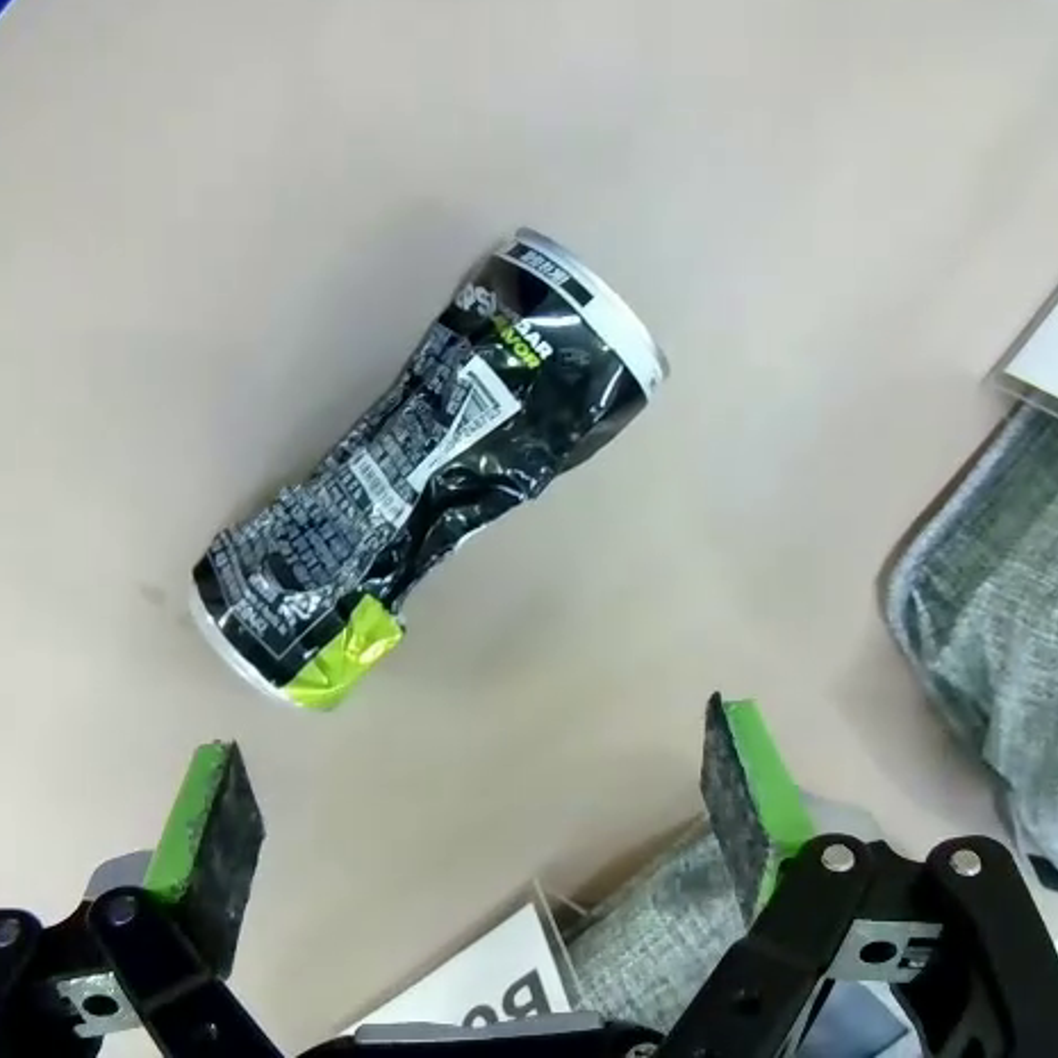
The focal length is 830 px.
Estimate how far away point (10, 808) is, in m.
0.271
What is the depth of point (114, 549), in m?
0.247
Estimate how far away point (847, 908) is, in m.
0.085
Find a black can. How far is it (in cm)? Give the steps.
Position in the image: (431, 469)
Endpoints: (229, 666), (608, 286)
Span in the image = sqrt((608 - 229)^2 + (666 - 286)^2) = 537 px
Actual span: about 13.0 cm
Depth = focal length * actual span / span in the image = 830 * 13.0 / 537 = 20.1 cm
